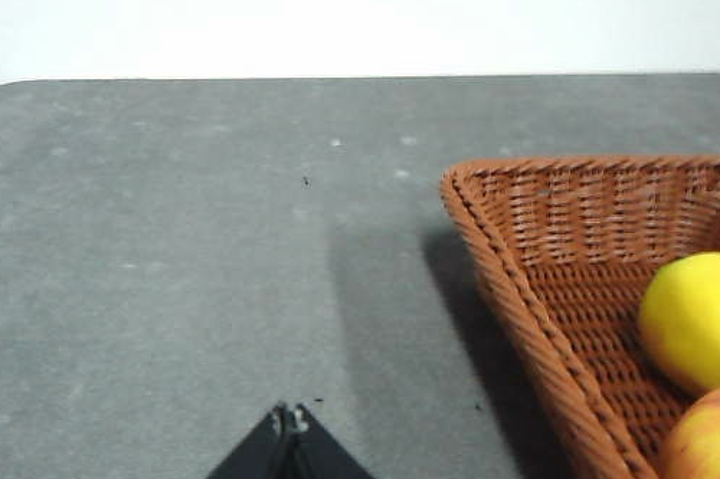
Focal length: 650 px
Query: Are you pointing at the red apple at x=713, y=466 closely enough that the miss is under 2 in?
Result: no
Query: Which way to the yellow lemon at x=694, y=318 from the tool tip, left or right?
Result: right
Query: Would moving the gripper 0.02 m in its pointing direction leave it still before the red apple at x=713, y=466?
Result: yes
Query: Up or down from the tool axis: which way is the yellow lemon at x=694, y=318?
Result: down
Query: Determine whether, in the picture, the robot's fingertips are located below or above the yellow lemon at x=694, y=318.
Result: below
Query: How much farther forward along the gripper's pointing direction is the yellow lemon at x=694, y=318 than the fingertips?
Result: 5.2 in
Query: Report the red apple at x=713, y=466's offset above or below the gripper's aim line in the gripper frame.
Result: down by 1.5 in
